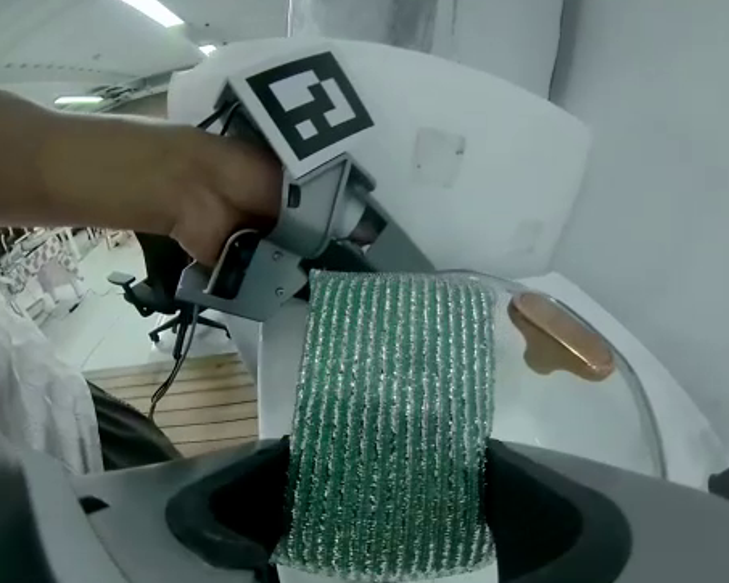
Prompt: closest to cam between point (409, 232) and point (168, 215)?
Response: Point (168, 215).

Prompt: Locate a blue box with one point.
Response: No blue box in this image.

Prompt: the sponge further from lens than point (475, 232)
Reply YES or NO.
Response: NO.

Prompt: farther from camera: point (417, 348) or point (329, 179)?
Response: Point (329, 179).

